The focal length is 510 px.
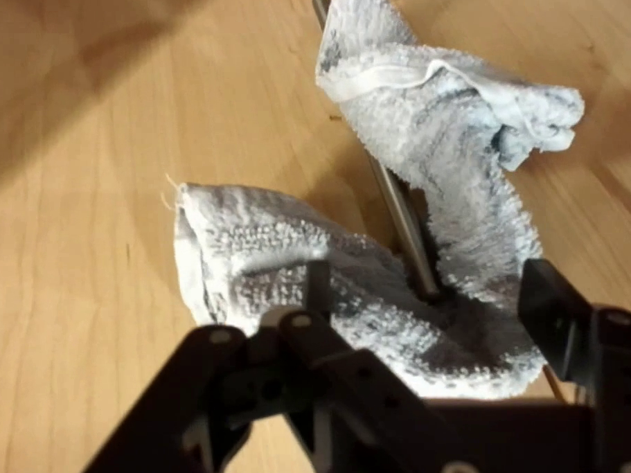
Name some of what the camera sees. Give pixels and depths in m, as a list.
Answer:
- rag (469, 190): 0.186 m
- door (65, 320): 0.214 m
- handle (400, 217): 0.207 m

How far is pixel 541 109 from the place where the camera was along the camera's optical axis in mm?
188

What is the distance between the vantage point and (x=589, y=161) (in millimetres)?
266

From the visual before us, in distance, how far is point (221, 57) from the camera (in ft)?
1.03

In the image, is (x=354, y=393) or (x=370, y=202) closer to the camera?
(x=354, y=393)

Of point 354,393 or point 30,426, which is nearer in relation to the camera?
point 354,393

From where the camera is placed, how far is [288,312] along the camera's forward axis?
12.9 centimetres

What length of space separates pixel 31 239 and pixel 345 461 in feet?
0.68

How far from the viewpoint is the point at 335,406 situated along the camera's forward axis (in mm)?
95

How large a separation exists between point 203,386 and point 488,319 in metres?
0.11

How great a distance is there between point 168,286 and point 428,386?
12.3 centimetres

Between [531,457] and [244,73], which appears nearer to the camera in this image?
[531,457]

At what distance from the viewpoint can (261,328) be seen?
0.13 m

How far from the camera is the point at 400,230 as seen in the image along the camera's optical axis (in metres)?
0.21

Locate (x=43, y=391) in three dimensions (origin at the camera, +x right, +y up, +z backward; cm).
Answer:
(-10.3, -5.9, -19.8)

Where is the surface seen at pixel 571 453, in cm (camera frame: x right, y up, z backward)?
(4.2, -3.6, -8.2)

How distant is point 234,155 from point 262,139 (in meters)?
0.02

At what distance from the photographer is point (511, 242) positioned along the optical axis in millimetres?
179
